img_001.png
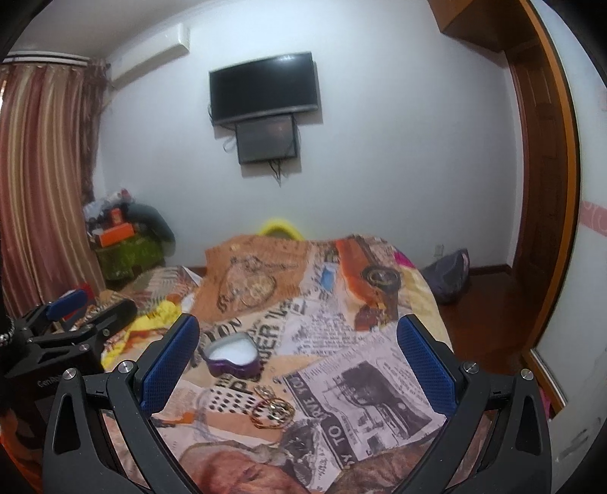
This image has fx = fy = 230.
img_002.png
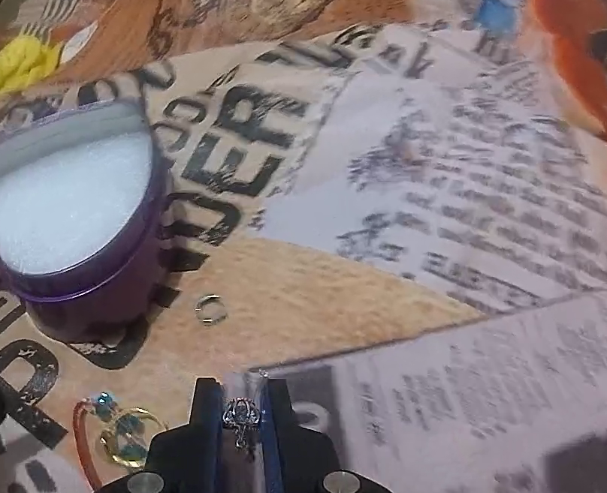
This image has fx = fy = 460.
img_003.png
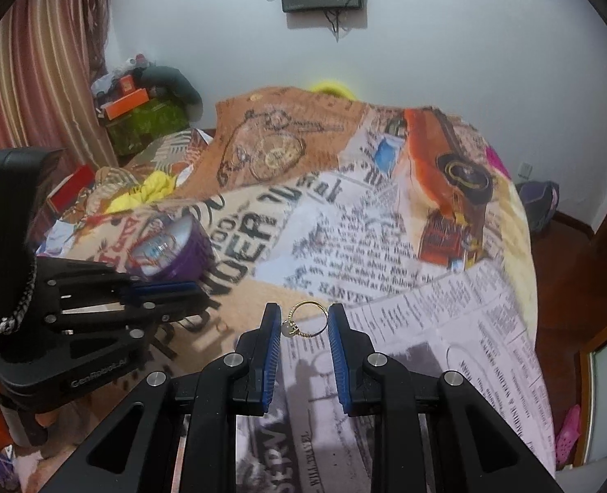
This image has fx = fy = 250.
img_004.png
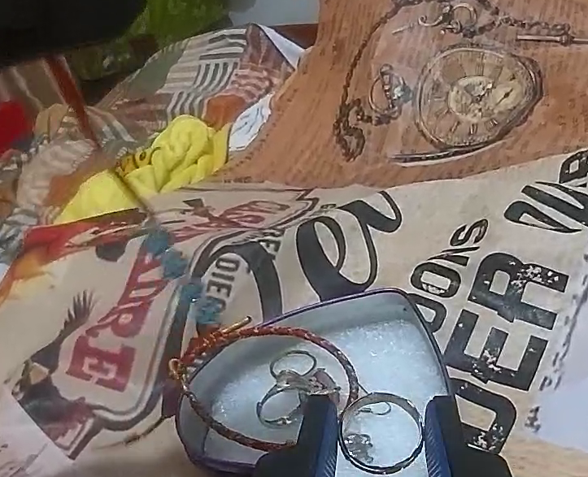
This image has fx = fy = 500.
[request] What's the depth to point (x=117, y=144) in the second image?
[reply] I'd estimate 18 cm.
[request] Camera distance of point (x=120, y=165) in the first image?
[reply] The camera is 159 cm from point (x=120, y=165) in the first image.
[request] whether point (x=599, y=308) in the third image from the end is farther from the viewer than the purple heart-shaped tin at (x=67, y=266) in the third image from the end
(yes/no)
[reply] yes
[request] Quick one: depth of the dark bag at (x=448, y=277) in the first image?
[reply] I'd estimate 129 cm.
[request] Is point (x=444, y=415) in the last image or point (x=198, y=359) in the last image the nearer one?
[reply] Point (x=444, y=415) in the last image is the nearer one.
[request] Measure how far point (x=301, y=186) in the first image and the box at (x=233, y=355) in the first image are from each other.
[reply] My estimate is 133 cm.
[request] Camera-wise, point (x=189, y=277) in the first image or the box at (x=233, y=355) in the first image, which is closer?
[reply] The box at (x=233, y=355) in the first image is closer.
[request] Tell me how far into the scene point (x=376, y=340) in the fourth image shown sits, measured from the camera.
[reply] That's 19 cm.
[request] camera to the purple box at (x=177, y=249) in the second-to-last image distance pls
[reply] Maybe 22 cm.
